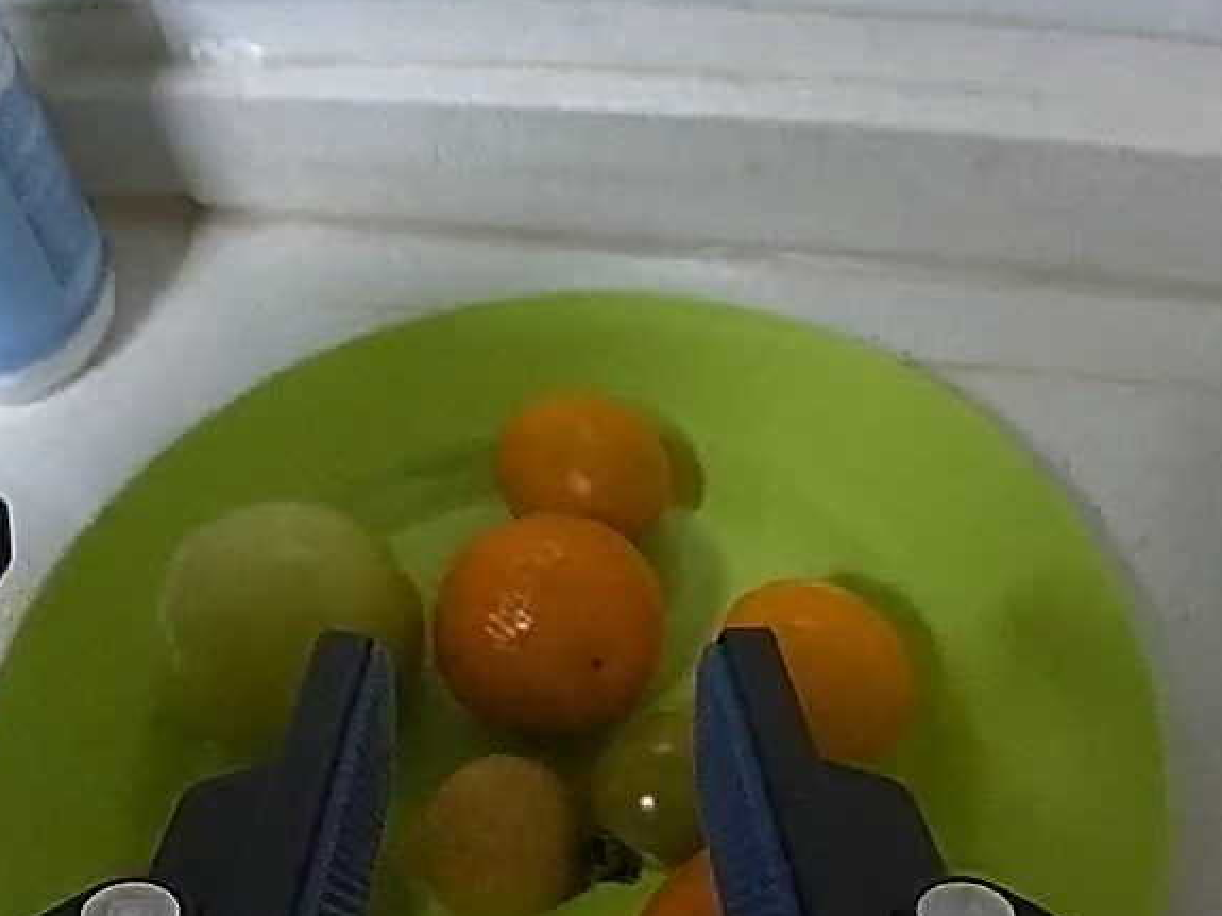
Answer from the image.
Operator: Quick check: is the small orange fruit at (x=551, y=613) less than 75 millimetres wide?
A. Yes
B. No
Robot: A
Operator: To place the small orange fruit at (x=551, y=613) at the pale green round fruit at (x=258, y=583), which direction across the image would it travel, left or right?
A. right
B. left
Robot: B
